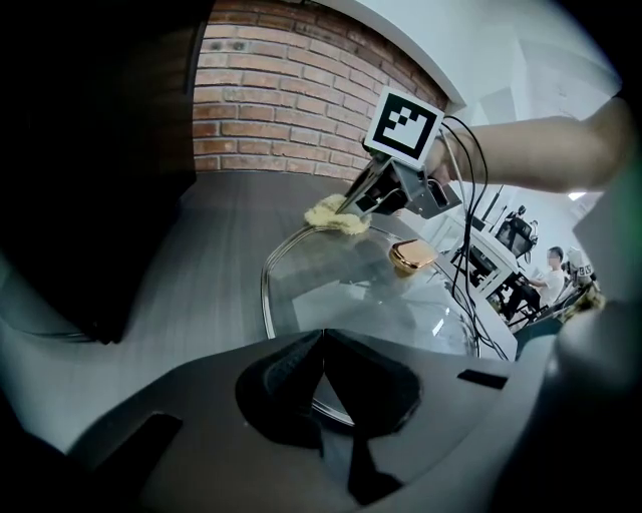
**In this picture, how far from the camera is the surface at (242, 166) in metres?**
0.475 meters.

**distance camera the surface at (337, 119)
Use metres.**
0.480 meters.

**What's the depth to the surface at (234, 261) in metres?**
0.174 meters.

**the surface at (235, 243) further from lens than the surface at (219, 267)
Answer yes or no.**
Yes.

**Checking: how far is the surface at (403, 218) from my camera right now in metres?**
1.012 meters.

